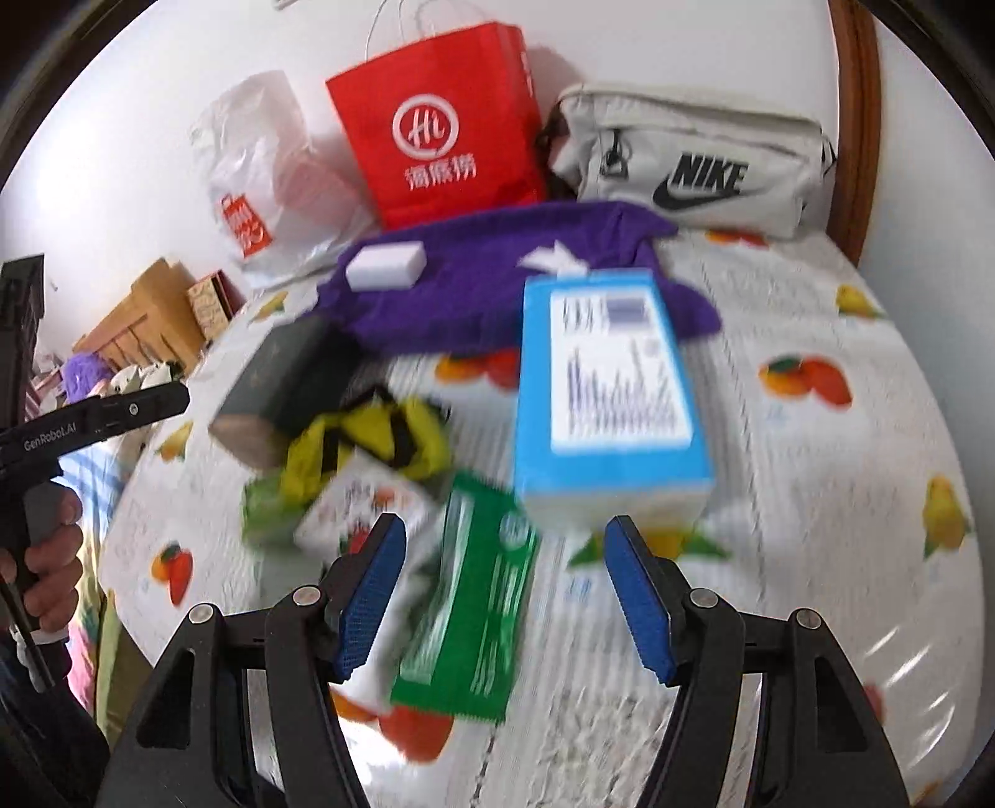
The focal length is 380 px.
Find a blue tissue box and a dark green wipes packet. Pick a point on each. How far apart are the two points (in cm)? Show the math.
Blue tissue box: at (609, 439), depth ≈ 16.4 cm
Dark green wipes packet: at (458, 666), depth ≈ 15.2 cm
Offset across the image ≈ 12.6 cm
Depth offset = 16.4 - 15.2 = 1.2 cm
Straight-line distance = sqrt(offset across the image^2 + depth offset^2) = sqrt(12.6^2 + 1.2^2) = 12.7 cm
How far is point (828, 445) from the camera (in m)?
0.19
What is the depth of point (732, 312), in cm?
27.8
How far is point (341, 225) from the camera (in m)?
0.45
